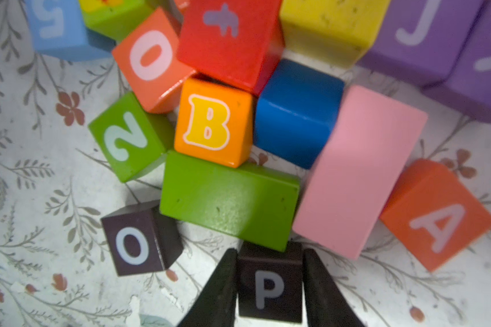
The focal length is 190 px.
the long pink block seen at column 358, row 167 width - 3 centimetres
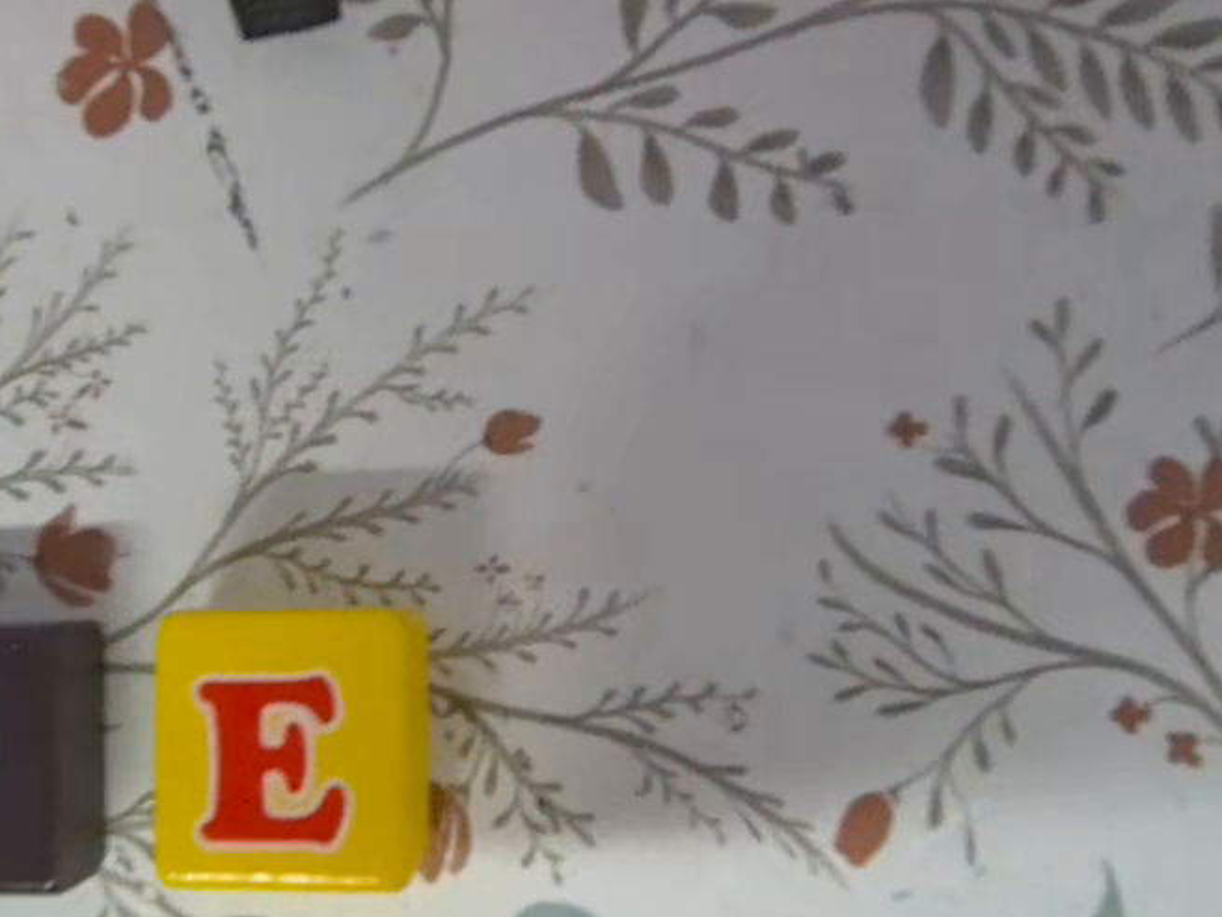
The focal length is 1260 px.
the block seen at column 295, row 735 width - 3 centimetres
